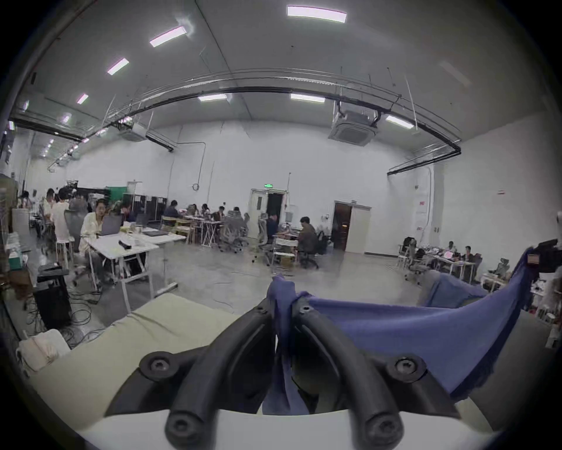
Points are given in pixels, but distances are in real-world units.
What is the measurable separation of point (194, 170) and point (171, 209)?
3432 millimetres

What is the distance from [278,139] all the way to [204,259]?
18.930 feet

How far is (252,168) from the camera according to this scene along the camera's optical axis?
6.84 meters

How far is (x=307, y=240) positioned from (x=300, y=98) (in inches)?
187.81

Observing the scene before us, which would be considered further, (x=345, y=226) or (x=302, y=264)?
(x=345, y=226)

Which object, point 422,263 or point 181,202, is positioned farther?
point 181,202

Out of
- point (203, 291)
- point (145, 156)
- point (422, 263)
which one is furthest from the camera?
point (145, 156)

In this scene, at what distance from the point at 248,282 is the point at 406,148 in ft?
28.77

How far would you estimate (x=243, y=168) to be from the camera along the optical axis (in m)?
6.87

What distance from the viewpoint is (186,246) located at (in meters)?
4.21

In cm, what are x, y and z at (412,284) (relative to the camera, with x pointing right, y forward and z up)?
(345.0, 331.6, -155.3)

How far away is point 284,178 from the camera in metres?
6.78

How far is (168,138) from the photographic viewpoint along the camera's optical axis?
6958 millimetres

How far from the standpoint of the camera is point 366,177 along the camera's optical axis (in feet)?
21.39

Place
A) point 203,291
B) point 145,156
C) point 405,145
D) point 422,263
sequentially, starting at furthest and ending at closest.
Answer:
point 145,156 > point 405,145 > point 422,263 > point 203,291

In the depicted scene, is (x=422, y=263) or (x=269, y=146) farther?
(x=269, y=146)

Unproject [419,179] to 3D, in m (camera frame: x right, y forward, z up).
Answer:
(6.638, 6.028, 2.198)

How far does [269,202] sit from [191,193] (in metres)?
3.76

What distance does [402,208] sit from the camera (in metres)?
6.42

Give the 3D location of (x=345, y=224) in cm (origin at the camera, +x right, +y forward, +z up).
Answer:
(274.2, 677.4, 3.9)

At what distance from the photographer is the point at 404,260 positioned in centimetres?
495.4

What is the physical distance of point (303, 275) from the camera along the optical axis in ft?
11.73

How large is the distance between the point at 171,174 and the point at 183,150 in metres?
1.35
